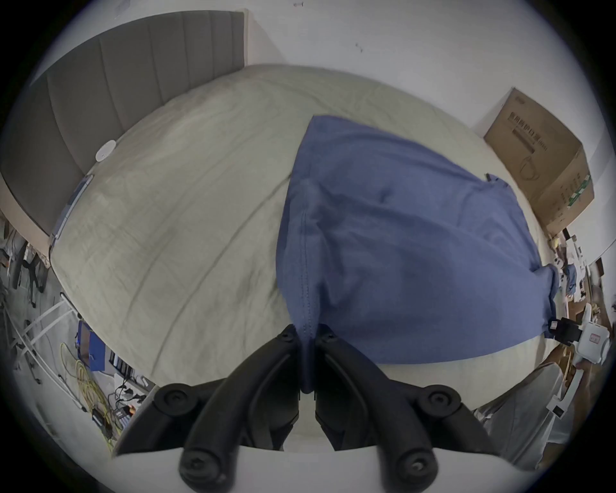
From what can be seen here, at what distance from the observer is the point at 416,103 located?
51.2 centimetres

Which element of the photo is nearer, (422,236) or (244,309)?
(244,309)

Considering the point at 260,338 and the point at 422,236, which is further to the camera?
the point at 422,236

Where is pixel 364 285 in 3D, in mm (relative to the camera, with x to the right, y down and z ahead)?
(48, 33, 150)

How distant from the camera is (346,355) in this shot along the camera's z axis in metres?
0.071

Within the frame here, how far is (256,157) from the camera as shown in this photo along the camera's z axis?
199 mm

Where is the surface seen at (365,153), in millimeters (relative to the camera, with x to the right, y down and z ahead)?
(80, -130, 225)

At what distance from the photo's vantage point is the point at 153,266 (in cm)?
12.4

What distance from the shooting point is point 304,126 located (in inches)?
9.66

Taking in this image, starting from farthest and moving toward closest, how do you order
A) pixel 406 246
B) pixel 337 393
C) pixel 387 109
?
pixel 387 109
pixel 406 246
pixel 337 393

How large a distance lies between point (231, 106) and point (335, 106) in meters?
0.216

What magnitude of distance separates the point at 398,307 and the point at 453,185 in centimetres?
24.1

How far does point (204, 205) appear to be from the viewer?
0.159m

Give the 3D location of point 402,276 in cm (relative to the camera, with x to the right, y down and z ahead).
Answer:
(9.1, 2.8, 15.9)

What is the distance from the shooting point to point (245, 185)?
176 millimetres

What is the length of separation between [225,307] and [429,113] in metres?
0.851

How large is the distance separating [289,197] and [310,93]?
0.360m

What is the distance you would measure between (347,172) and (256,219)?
12.4cm

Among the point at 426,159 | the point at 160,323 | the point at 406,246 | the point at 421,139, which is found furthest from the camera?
the point at 421,139

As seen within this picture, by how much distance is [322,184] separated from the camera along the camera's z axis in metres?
0.189

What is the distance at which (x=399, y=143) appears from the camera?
24.9cm

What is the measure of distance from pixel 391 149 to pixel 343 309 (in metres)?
0.246

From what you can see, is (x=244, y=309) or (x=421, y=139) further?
(x=421, y=139)
